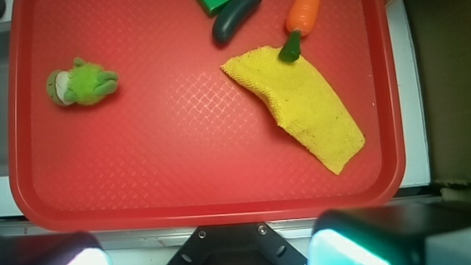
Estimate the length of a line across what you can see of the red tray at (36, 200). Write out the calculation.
Actual size ≈ 40.6 cm
Opposite edges: (9, 94), (394, 76)
Apparent size = √((394 − 9)² + (94 − 76)²) = 385 px
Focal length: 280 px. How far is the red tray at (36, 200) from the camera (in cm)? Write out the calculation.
Depth = focal length × actual size / apparent size = 280 × 40.6 / 385 = 29.5 cm
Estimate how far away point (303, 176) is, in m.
0.287
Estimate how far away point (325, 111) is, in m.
0.272
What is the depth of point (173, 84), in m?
0.289
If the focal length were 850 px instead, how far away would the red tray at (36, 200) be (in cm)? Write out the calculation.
Depth = focal length × actual size / apparent size = 850 × 40.6 / 385 = 89.6 cm
